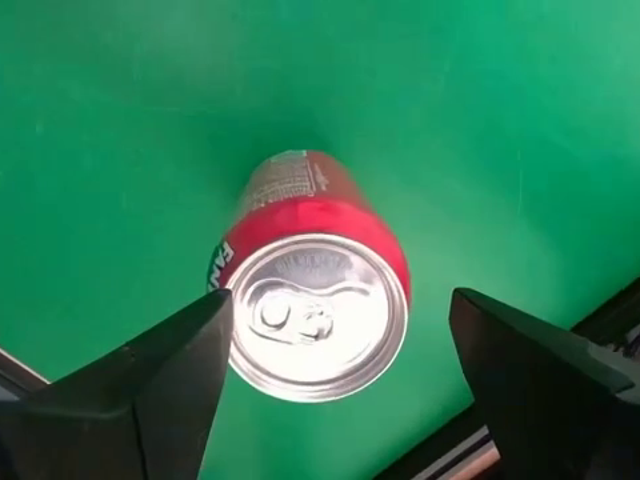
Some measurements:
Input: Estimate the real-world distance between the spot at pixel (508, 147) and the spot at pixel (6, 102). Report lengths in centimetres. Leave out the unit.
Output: 26.4
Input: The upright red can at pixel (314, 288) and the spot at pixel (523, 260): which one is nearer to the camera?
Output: upright red can at pixel (314, 288)
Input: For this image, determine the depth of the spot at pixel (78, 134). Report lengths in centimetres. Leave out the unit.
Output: 22.1
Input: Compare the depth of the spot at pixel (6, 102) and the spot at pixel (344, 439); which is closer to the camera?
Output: spot at pixel (6, 102)
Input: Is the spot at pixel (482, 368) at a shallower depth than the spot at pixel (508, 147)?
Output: yes
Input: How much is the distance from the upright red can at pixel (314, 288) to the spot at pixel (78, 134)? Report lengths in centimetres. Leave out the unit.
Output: 17.2
